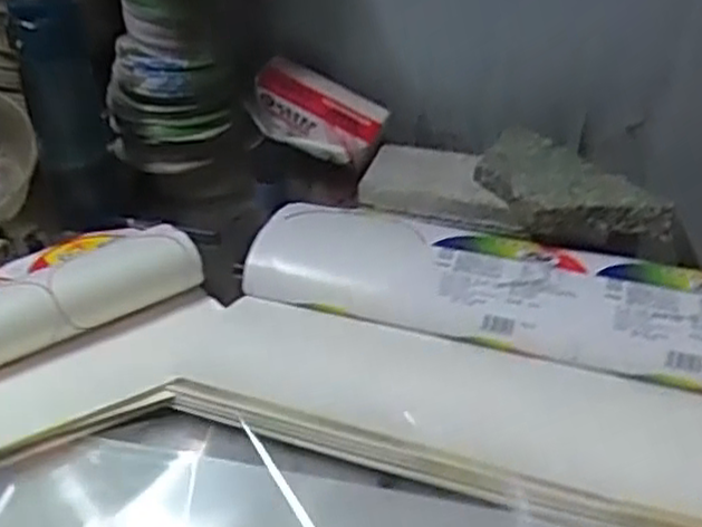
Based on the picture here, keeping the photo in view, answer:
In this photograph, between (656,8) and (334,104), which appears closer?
(656,8)

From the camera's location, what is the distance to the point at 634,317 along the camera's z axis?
2.431 ft

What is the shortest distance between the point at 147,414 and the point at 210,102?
1.344ft

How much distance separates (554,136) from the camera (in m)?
0.946

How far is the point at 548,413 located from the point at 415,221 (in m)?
0.256

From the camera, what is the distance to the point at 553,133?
0.958 meters

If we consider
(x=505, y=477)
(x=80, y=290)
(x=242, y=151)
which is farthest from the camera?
(x=242, y=151)

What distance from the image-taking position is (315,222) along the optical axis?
875mm

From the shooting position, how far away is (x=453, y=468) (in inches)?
24.61

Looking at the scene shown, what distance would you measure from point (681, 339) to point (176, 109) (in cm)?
58.2

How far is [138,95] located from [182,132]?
0.067 meters

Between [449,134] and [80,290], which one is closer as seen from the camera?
[80,290]

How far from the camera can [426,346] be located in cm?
76.6

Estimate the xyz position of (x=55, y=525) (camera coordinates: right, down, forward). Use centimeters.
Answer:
(-22.7, 20.1, 61.0)

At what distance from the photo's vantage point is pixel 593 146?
38.79 inches

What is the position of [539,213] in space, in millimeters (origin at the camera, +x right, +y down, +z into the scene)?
(185, -48, 817)

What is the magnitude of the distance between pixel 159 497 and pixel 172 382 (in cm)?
10.9

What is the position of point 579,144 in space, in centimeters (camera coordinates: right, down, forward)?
(27.0, -14.0, 99.1)

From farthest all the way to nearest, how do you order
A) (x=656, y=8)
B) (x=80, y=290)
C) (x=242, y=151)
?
(x=242, y=151)
(x=656, y=8)
(x=80, y=290)

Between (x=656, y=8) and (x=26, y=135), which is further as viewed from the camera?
(x=26, y=135)

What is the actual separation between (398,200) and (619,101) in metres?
0.281

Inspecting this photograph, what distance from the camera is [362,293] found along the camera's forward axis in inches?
31.38

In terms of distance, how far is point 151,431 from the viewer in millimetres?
677
